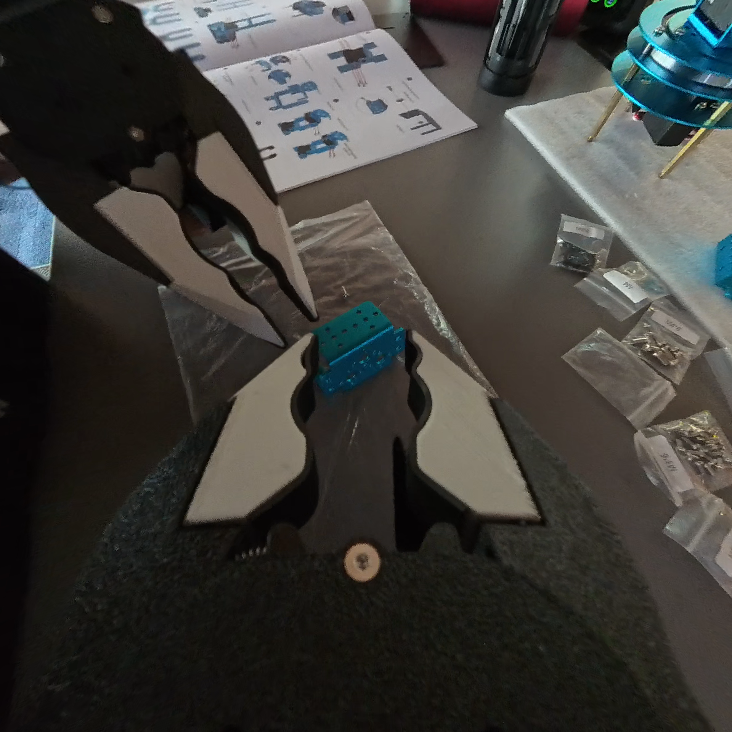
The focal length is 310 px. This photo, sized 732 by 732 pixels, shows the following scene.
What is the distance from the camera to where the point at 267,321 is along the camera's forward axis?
0.555 feet

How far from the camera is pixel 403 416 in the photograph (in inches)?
7.36

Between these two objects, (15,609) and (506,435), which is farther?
(15,609)

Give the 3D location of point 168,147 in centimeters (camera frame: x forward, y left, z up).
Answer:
(14.7, 9.5, 10.4)

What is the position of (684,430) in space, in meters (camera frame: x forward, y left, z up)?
(0.183, -0.190, -0.038)

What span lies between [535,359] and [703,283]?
0.15m

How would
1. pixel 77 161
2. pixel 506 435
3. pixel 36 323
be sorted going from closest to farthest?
pixel 506 435
pixel 77 161
pixel 36 323

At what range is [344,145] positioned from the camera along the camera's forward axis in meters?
0.29

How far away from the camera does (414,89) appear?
0.33m

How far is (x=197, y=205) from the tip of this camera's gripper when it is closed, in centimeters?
11.8

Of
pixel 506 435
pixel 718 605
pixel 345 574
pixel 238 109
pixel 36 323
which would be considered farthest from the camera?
pixel 238 109

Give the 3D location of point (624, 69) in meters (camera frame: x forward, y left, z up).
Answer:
(0.253, -0.213, 0.244)

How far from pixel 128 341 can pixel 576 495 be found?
0.25 metres

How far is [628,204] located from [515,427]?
293 mm

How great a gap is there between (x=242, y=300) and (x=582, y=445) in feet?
0.69

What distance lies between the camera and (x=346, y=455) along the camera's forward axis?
17.7 centimetres

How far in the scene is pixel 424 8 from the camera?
381 mm

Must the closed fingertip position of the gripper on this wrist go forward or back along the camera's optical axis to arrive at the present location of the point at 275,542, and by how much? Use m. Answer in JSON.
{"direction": "back", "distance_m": 0.095}

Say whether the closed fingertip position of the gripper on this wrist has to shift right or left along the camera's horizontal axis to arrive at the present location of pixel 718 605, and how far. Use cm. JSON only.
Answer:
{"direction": "right", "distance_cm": 17.3}

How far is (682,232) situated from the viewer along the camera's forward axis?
0.802ft

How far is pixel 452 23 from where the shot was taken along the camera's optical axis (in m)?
0.39

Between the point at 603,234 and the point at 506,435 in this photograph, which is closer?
the point at 506,435

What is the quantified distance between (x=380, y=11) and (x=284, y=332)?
19.05 inches

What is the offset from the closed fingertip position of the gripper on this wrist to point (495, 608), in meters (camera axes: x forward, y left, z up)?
(-0.106, -0.020, -0.052)

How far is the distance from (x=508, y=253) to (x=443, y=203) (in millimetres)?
71

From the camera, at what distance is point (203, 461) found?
0.07m

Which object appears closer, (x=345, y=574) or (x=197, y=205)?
(x=345, y=574)
